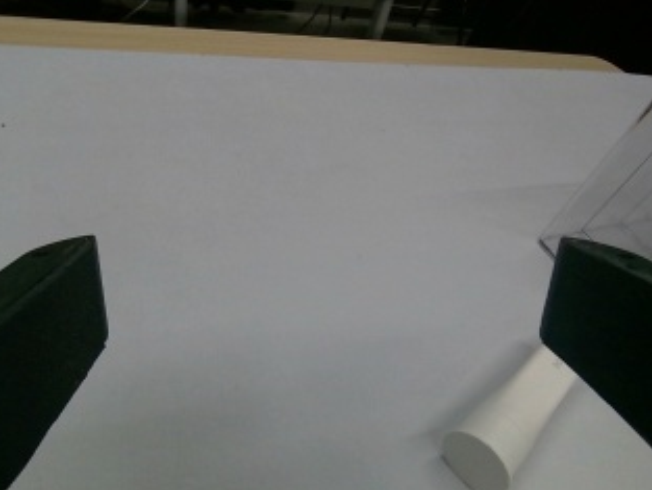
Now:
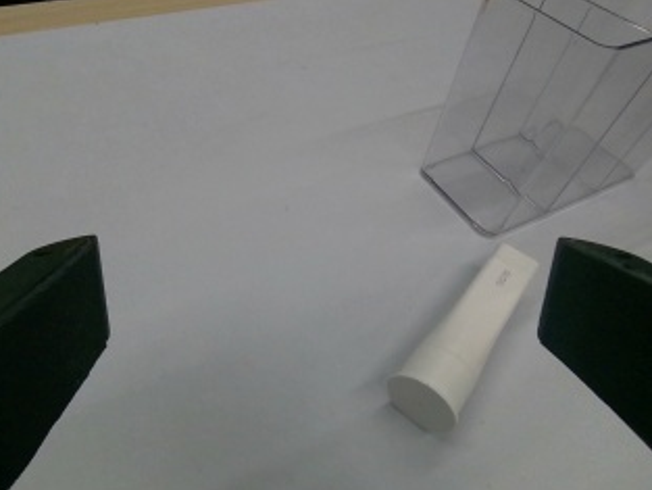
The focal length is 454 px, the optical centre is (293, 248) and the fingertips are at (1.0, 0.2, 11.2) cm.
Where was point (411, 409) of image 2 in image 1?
[462, 466]
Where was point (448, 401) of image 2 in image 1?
[505, 462]
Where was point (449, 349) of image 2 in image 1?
[508, 413]
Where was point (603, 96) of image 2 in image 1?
out of view
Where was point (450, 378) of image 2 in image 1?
[508, 440]
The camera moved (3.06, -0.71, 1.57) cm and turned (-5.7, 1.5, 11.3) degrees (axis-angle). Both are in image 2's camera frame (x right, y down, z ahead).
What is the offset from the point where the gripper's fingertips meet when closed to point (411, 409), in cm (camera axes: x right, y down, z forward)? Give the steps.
Same point in image 1: (462, 466)
Lens distortion: small
With the camera's turn undone = (462, 466) rotated by (5.7, -1.5, -11.3) degrees = (476, 377)
Disparity in x = 476 − 411 = 65 px
Pixels from centre = 476 − 293 = 183 px
Depth = (focal length × move right − pixels from centre × move ahead) / disparity = (454 × 3.06 − 183 × 1.57) / 65 = (1389.24 − 287.31) / 65 = 1101.93 / 65 = 17.0 cm
Right of the camera = (x − centre x) × depth / focal length = (411 − 293) × 17.0 / 454 = 4.4 cm
Down from the camera = (y − centre y) × depth / focal length = (409 − 248) × 17.0 / 454 = 6.0 cm
From the fingertips = (right, down, depth) − fingertips = (4.4, 6.0, 17.0) − (1.0, 0.2, 11.2) = (3.4, 5.8, 5.8) cm
Between the fingers? no
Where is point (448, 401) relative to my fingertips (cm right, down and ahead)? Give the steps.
Same point in image 1: (505, 462)
Lens distortion: small
With the camera's turn undone = (505, 462) rotated by (5.7, -1.5, -11.3) degrees = (515, 366)
Disparity in x = 515 − 448 = 67 px
Pixels from centre = 515 − 293 = 222 px
Depth = (focal length × move right − pixels from centre × move ahead) / disparity = (454 × 3.06 − 222 × 1.57) / 67 = (1389.24 − 348.54) / 67 = 1040.7 / 67 = 15.5 cm
Right of the camera = (x − centre x) × depth / focal length = (448 − 293) × 15.5 / 454 = 5.3 cm
Down from the camera = (y − centre y) × depth / focal length = (401 − 248) × 15.5 / 454 = 5.2 cm
From the fingertips = (right, down, depth) − fingertips = (5.3, 5.2, 15.5) − (1.0, 0.2, 11.2) = (4.3, 5.0, 4.3) cm
Between the fingers? no
